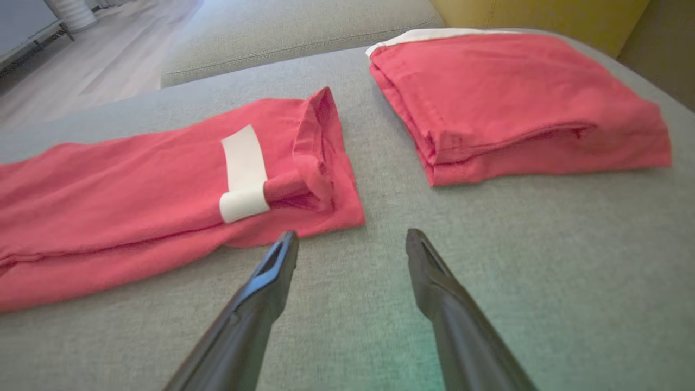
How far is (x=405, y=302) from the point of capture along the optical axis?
0.432 ft

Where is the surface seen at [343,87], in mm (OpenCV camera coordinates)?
(-4, -122, 250)

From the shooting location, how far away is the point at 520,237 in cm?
14.4

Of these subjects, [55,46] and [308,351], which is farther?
[55,46]

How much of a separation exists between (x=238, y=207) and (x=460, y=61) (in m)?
0.17

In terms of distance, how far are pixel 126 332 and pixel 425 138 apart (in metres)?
0.20

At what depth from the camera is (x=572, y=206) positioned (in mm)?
151

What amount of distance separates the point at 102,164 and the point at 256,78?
6.70 inches

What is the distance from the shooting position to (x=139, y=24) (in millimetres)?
1977

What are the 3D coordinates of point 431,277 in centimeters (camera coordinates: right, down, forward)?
(2.6, 1.9, 8.3)

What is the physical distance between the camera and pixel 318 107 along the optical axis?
0.602 feet

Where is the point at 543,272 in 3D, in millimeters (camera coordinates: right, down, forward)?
(99, 28, 133)

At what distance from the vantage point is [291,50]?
44.7 centimetres

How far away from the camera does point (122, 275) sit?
0.14 meters

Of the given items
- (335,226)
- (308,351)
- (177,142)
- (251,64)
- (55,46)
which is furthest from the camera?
(55,46)

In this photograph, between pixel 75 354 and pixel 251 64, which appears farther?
pixel 251 64

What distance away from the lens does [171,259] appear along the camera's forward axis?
0.14 metres

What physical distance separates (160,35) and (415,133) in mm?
2301

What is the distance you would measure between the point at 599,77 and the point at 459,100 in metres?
0.10

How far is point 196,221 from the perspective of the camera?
14.7 centimetres

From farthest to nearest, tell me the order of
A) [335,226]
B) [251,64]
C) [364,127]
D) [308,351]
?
[251,64], [364,127], [335,226], [308,351]

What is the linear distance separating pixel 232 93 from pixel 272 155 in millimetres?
158

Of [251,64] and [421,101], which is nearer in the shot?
[421,101]
